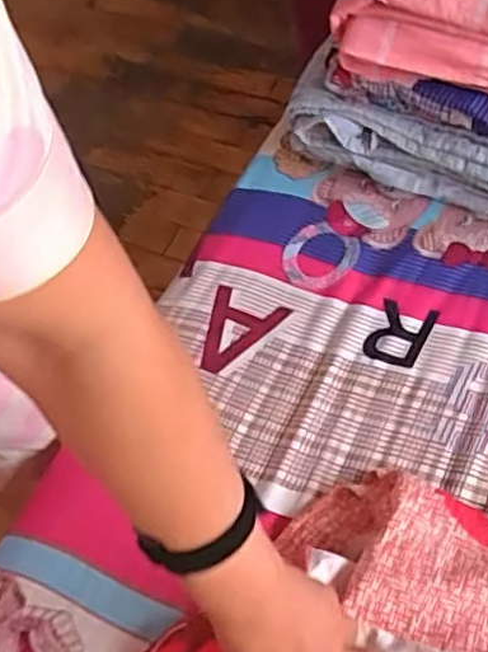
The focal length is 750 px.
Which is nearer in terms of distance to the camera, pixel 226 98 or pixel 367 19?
pixel 367 19

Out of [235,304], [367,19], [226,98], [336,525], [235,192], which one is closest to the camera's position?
[336,525]

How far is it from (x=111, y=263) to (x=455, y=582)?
42.6cm

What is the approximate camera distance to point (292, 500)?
2.373ft

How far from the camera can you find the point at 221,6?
1.862 m

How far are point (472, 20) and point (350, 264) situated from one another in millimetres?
286

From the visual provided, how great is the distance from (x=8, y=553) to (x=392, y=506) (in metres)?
0.373

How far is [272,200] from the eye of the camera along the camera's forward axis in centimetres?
91.9

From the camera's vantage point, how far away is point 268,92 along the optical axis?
1628 millimetres

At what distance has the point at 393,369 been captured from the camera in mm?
767

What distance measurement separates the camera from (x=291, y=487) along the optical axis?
0.729 meters

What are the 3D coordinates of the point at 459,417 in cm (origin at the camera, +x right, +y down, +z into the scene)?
(21.5, 9.1, 72.5)

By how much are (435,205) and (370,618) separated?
0.465m

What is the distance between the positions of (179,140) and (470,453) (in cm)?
112.0

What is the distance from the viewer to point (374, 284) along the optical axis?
0.809 metres

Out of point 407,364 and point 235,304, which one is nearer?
point 407,364

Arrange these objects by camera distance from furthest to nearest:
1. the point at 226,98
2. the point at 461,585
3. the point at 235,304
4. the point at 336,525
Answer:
the point at 226,98
the point at 235,304
the point at 336,525
the point at 461,585

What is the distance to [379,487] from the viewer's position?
0.702 m

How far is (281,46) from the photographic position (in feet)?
5.500

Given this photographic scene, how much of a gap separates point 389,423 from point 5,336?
0.490m

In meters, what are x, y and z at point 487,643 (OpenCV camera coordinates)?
(0.195, 0.252, 0.584)

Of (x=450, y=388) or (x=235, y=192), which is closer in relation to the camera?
(x=450, y=388)

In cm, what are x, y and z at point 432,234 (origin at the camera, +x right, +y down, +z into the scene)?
(21.8, -10.5, 83.3)
